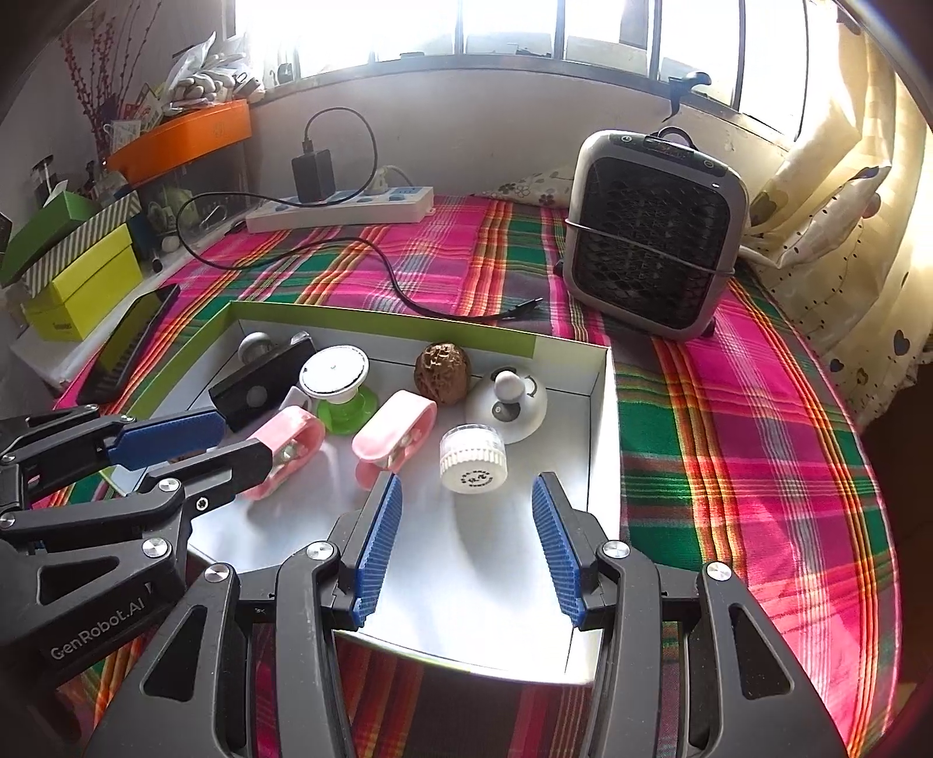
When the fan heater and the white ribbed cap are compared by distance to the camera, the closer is the white ribbed cap.
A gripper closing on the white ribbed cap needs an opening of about 26mm.
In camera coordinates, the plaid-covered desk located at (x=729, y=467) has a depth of 155mm.
